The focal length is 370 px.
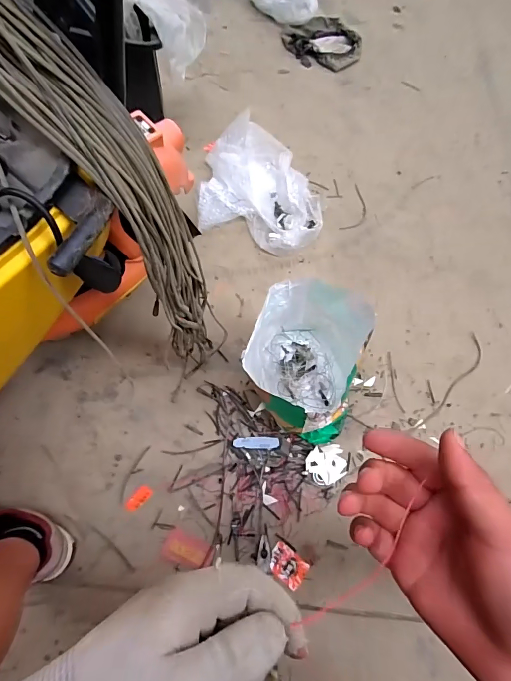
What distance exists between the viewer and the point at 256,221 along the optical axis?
3.286 feet

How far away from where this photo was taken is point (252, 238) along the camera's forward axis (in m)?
0.998

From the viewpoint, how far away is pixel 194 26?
0.916m

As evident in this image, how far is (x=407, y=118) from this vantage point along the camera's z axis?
49.48 inches

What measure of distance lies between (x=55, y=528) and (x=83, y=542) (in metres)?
0.076

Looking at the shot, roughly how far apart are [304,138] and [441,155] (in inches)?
17.10

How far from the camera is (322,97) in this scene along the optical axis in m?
1.273

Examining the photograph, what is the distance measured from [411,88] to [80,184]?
143.0 cm

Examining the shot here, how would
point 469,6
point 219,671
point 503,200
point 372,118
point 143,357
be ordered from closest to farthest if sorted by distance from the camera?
point 219,671 → point 143,357 → point 503,200 → point 372,118 → point 469,6

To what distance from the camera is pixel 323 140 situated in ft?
3.910

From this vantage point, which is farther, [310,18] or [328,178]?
[310,18]

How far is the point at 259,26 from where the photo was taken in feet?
4.734

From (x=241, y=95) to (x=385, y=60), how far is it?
579mm

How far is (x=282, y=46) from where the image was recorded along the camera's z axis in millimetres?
1380

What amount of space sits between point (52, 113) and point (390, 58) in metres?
1.525

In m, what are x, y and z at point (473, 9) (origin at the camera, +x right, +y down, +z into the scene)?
(0.957, -1.452, 1.646)

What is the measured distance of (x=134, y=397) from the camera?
2.582 ft

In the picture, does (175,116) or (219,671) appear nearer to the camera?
(219,671)

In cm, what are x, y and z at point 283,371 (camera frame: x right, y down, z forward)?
(6.1, 6.6, 81.1)

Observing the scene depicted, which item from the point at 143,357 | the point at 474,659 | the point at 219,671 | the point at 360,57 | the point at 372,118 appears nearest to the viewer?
the point at 219,671

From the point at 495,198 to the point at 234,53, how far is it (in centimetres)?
102.9

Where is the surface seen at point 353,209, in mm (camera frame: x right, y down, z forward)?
(279, -372, 1065)

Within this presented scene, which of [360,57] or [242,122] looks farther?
[360,57]
